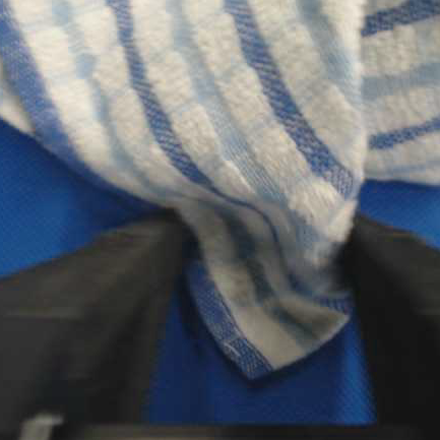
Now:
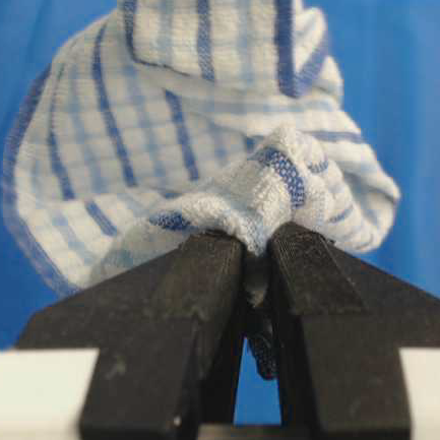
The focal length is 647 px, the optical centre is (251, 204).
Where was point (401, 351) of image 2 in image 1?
on the gripper
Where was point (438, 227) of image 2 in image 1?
out of view
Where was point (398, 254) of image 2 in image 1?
out of view
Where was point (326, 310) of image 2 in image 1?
on the gripper
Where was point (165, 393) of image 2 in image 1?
on the gripper
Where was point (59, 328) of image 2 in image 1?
on the gripper
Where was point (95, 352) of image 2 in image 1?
on the gripper
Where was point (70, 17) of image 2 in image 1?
out of view
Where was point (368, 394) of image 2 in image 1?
on the gripper
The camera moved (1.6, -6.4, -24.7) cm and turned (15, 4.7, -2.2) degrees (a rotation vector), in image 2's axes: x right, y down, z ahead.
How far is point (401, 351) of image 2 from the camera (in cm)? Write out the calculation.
In image 1: it moves with the camera, so can't triangulate
Depth ≈ 8.7 cm
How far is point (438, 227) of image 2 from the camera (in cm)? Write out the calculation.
In image 1: out of view, so can't triangulate
Depth ≈ 46.5 cm
